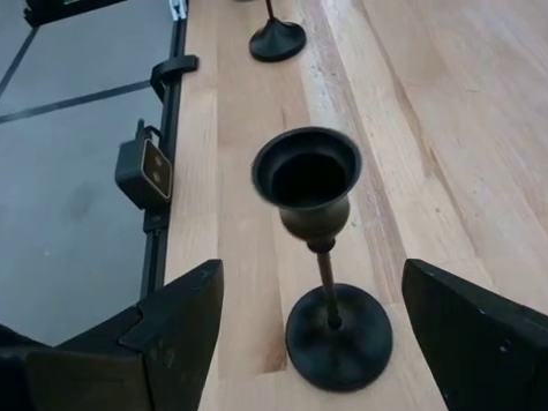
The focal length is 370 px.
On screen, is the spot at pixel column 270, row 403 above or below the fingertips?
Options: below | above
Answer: below
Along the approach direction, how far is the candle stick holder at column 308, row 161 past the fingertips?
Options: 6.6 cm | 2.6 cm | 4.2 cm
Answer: 2.6 cm
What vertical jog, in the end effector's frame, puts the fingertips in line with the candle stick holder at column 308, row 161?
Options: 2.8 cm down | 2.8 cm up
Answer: 2.8 cm up
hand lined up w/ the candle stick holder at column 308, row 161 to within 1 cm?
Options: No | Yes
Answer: No
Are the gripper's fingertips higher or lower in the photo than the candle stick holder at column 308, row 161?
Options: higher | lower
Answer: lower
